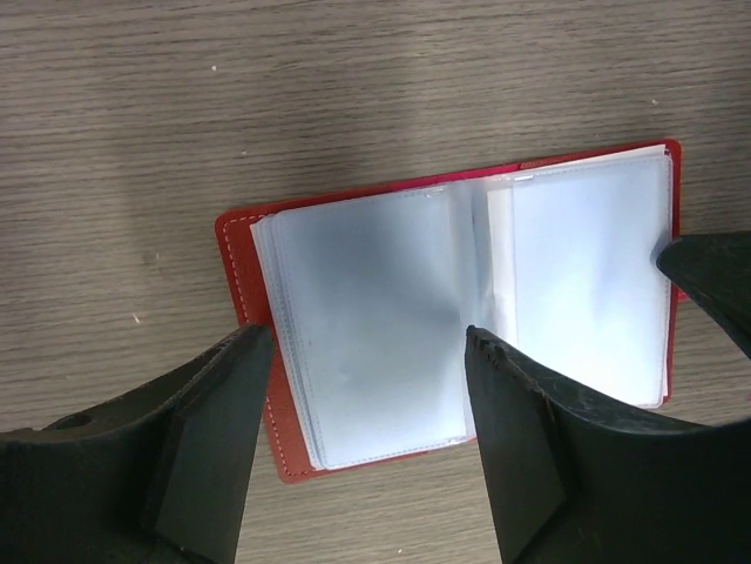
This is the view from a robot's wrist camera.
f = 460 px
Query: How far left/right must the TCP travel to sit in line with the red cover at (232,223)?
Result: The lateral move that lines the hand up with the red cover is 4.3 centimeters left.
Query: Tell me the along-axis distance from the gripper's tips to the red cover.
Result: Along the gripper's pointing direction, the red cover lies ahead of the fingertips by 3.0 centimeters.
